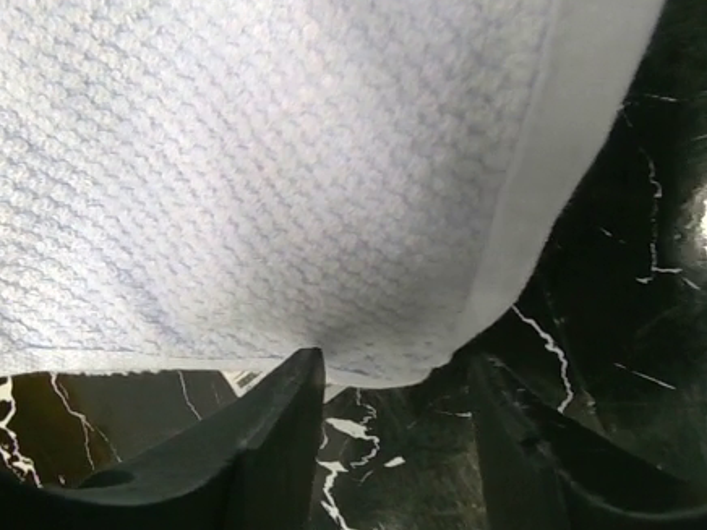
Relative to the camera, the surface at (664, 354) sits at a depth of 14.6 cm.
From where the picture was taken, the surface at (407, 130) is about 12.5 cm away.
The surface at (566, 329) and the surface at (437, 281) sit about 3.9 cm from each other.
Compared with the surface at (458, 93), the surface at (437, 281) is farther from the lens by 2.1 cm.
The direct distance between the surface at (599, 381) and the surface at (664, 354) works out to 1.7 cm.
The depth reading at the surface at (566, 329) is 15.5 cm.
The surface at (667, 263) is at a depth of 14.3 cm.
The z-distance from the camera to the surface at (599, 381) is 15.4 cm.
